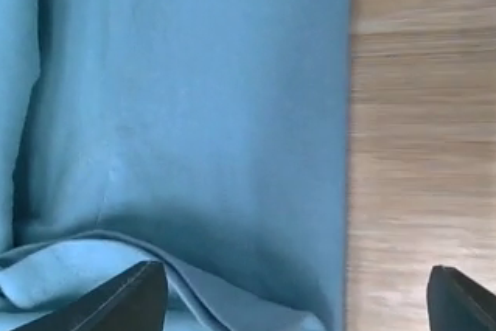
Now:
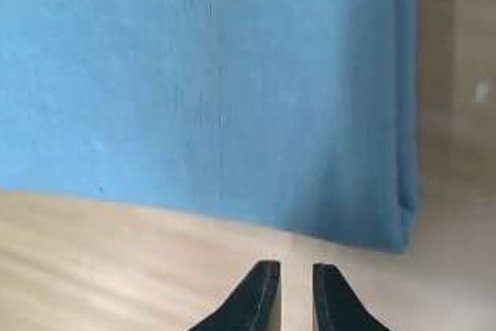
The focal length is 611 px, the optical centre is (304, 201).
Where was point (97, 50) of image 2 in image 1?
out of view
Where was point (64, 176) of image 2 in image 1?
out of view
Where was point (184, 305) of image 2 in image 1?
out of view
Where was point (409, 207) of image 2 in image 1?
out of view
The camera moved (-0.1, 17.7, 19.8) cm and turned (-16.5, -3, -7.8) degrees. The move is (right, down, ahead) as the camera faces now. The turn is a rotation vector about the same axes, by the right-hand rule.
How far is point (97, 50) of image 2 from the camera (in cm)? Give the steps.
Same point in image 1: out of view, so can't triangulate
Depth by eye ≈ 14.8 cm
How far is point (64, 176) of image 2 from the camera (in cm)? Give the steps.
Same point in image 1: out of view, so can't triangulate
Depth by eye ≈ 17.6 cm
